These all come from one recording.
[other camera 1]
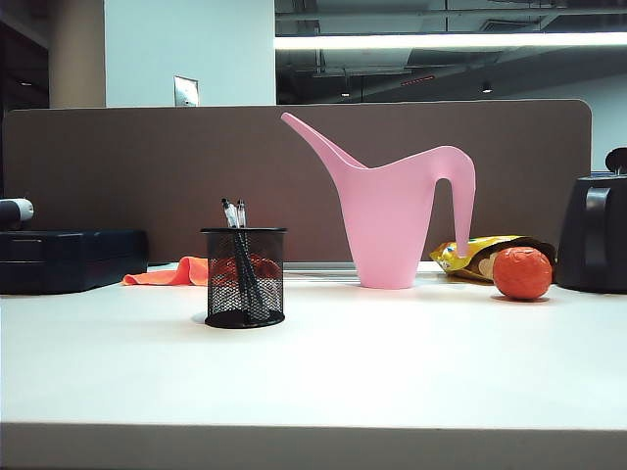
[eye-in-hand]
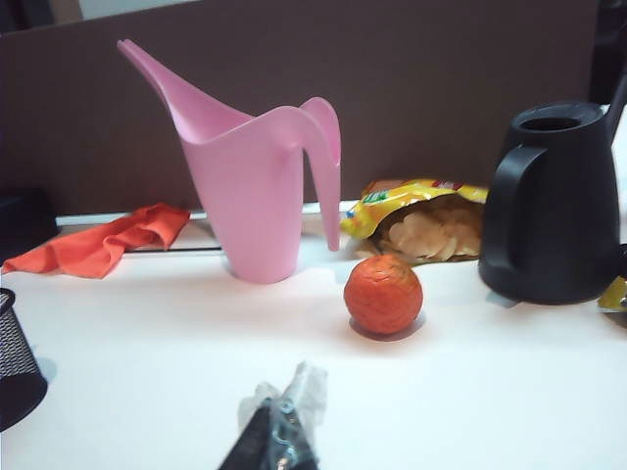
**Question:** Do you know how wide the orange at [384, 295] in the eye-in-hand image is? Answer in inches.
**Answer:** Best guess: 2.8 in.

